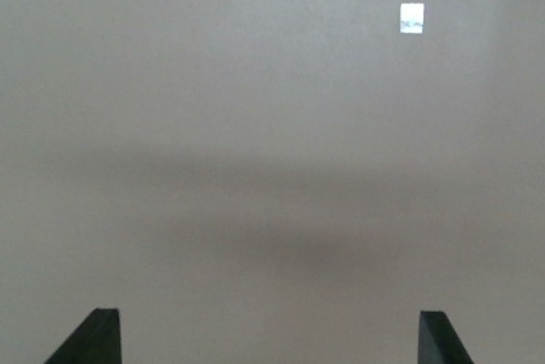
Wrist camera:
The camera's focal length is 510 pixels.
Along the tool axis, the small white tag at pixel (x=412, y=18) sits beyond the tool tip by 38 centimetres.
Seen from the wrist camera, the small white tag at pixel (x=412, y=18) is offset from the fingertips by 12 centimetres to the right.
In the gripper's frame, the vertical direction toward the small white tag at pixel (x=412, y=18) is up.
